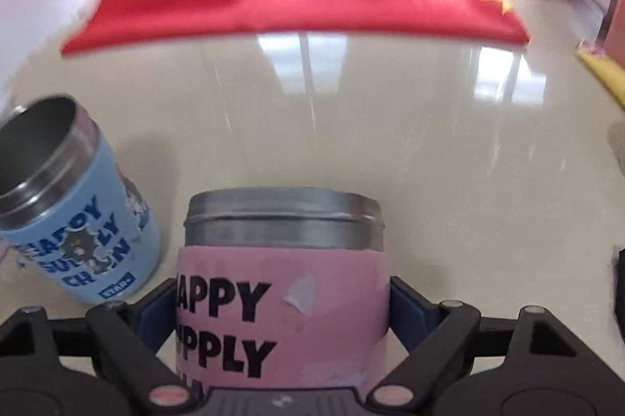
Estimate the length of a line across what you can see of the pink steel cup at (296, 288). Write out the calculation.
Real span ≈ 6.6 cm
Edges: (177, 284), (388, 292)
Apparent span = √((388 − 177)² + (292 − 284)²) = 211 px
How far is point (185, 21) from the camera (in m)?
0.456
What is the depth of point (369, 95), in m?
0.319
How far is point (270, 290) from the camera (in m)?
0.097
